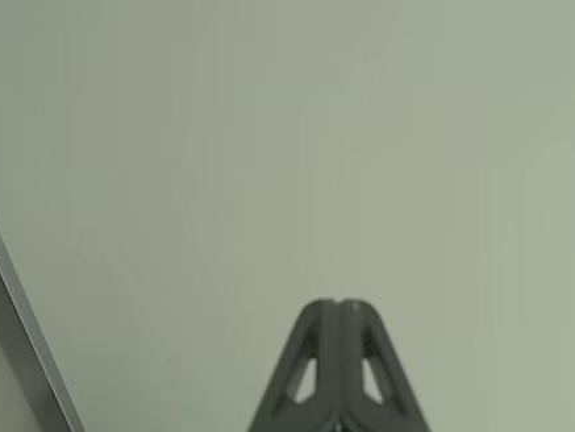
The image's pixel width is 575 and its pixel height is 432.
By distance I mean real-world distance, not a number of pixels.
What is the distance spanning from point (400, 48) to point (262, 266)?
26.6cm

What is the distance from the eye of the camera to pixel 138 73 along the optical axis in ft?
1.97

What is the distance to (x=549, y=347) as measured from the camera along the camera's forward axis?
0.68 m

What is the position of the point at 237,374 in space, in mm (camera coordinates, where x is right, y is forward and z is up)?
(-59, 768, -194)

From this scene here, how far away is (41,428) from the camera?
35.05 inches

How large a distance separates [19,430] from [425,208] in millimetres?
616

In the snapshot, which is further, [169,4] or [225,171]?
[225,171]

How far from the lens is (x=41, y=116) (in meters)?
0.64

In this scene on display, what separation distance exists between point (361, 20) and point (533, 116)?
0.563 ft

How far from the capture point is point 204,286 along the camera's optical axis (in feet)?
2.33

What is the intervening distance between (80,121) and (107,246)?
140 mm

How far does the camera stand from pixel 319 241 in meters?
0.66

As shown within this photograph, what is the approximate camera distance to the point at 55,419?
93.2 cm

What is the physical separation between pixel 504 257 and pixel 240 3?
13.68 inches

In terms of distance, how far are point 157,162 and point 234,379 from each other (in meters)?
0.29

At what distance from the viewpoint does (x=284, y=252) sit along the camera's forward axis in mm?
672

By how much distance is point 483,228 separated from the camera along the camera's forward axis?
0.62 m

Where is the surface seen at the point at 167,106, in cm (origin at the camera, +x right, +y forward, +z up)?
(-10.9, 61.1, 10.1)

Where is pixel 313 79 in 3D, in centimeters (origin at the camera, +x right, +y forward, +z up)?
(2.5, 58.0, 12.0)
